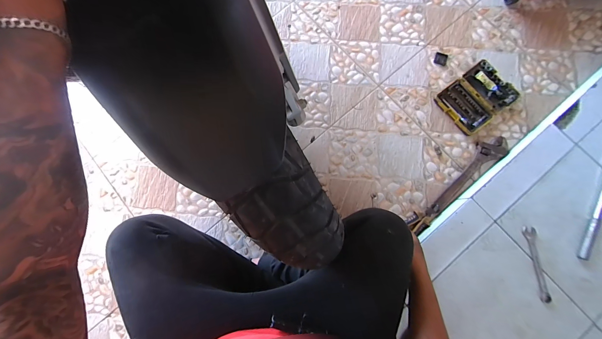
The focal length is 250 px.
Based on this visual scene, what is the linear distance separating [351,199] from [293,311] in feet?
1.170

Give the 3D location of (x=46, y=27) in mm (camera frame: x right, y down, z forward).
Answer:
(-186, -104, 186)

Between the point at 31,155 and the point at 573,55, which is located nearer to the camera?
the point at 31,155

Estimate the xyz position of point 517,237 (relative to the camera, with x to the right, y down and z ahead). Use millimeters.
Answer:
(530, 167, 619)

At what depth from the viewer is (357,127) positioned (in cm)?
76.0

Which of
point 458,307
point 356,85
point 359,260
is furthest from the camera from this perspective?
point 356,85

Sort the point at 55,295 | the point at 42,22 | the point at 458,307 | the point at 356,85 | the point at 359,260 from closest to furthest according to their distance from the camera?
the point at 42,22 → the point at 55,295 → the point at 359,260 → the point at 458,307 → the point at 356,85

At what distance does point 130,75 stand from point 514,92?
970 millimetres

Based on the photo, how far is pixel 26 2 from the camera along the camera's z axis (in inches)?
6.80

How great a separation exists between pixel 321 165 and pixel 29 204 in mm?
609

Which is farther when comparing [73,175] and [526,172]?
[526,172]

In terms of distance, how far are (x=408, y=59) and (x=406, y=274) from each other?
645mm

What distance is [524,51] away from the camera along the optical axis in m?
0.804

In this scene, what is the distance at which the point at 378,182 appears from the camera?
0.727 m

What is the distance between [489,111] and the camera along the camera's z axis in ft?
2.445

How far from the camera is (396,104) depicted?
77.0cm

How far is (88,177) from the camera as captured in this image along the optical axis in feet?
2.496

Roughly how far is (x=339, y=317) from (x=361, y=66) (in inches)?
27.14

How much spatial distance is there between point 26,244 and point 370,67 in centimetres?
82.6

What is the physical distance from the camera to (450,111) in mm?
748

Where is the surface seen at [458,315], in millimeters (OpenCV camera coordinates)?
(373, 346, 599)

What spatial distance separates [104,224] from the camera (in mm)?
751

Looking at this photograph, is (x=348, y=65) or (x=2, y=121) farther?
(x=348, y=65)
